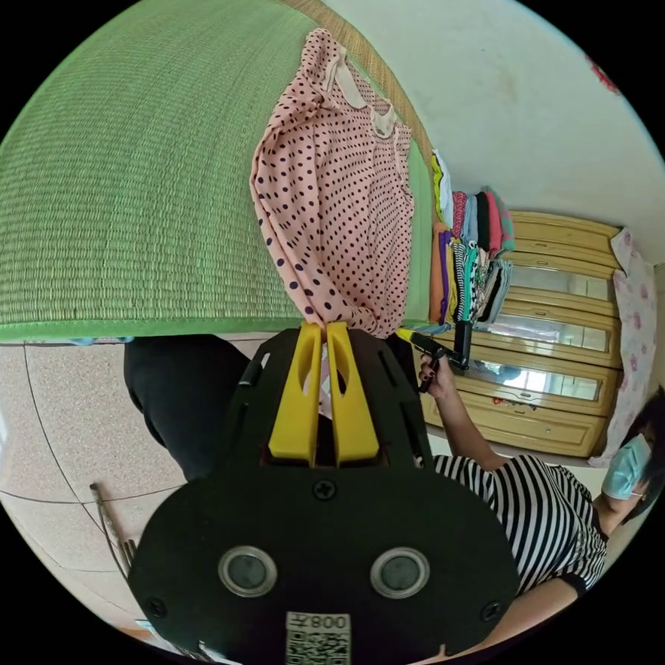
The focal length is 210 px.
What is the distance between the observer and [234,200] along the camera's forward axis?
17.7 centimetres

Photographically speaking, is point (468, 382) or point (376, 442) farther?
point (468, 382)

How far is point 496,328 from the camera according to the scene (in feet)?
4.196

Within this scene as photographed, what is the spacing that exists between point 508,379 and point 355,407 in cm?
174.8

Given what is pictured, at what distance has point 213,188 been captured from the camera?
0.517ft

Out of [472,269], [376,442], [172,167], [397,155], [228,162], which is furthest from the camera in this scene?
[472,269]

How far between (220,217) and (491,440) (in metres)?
1.893

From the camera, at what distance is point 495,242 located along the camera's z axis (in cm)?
97.7

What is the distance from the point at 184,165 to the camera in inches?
5.03

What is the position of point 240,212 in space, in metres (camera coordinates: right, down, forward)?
(-0.093, -0.123, 0.185)

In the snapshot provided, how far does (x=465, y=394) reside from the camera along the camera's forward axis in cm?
140.8

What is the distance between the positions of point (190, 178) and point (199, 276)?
9.7cm

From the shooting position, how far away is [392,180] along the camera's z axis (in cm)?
43.0

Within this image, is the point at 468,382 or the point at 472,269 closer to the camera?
the point at 472,269

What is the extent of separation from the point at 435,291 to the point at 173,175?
0.873 meters

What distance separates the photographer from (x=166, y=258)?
0.138 metres

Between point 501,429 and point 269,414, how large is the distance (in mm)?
1841

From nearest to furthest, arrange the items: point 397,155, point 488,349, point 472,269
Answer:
point 397,155 < point 472,269 < point 488,349

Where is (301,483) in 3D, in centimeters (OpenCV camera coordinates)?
(-0.8, 4.0, 4.8)

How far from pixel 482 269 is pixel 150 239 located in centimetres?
95.9

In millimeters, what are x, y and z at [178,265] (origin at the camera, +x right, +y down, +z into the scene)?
(-131, -57, 146)

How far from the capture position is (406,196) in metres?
0.492

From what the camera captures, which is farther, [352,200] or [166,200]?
[352,200]
